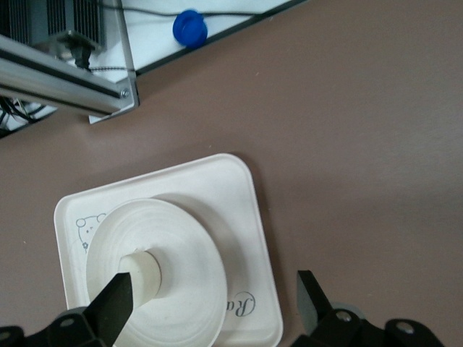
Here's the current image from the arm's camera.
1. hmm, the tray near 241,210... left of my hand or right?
right
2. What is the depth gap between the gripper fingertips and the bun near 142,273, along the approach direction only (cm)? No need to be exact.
16 cm
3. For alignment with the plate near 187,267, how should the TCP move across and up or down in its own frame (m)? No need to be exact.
0.04 m left, 0.07 m down
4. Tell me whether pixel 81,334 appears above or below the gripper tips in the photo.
below
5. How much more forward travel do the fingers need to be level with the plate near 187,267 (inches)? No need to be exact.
7 in
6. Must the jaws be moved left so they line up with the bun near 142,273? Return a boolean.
true
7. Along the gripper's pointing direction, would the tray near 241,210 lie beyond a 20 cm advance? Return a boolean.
false
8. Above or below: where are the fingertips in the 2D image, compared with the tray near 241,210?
below
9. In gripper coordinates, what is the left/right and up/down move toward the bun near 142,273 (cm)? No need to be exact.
9 cm left, 8 cm down
